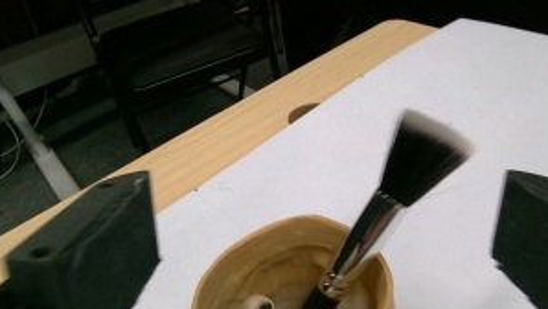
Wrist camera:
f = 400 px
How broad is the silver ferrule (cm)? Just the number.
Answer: 1.2
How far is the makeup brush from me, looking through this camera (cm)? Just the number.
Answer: 13.6
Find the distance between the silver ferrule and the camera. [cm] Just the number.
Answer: 15.1
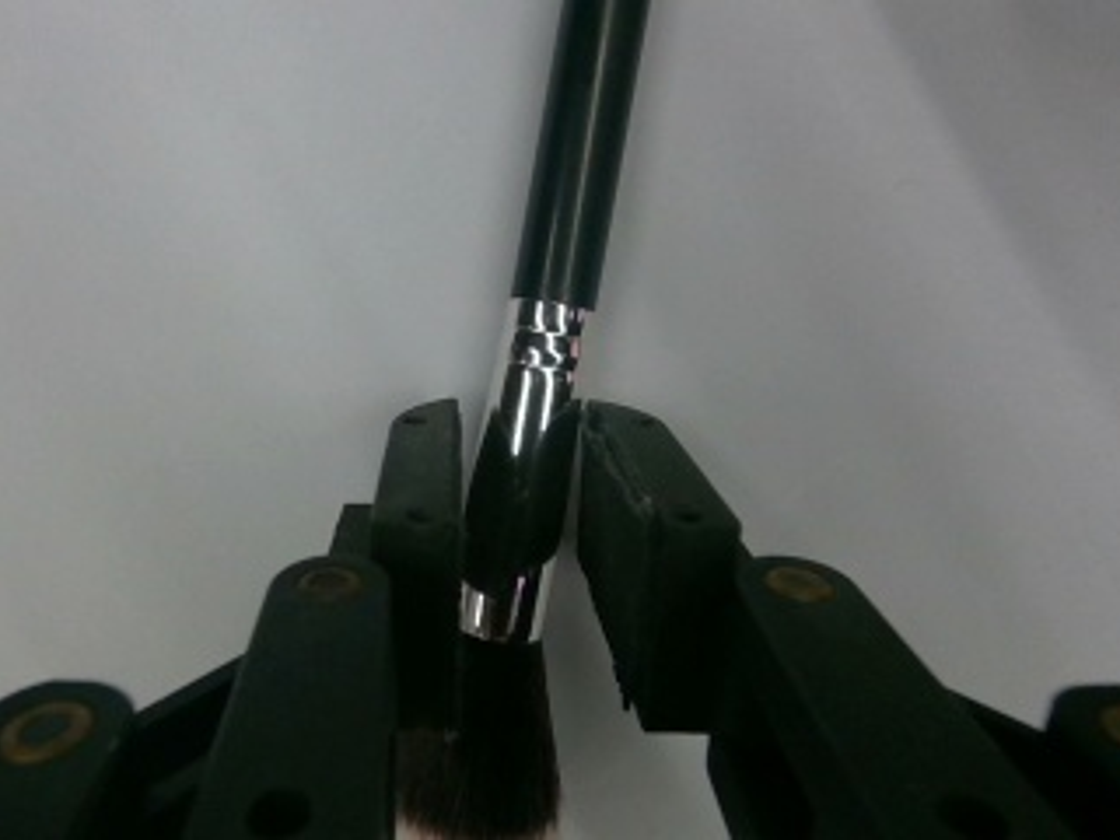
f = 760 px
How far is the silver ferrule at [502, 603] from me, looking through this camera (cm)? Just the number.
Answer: 8.9
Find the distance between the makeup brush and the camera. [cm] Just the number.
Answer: 8.5
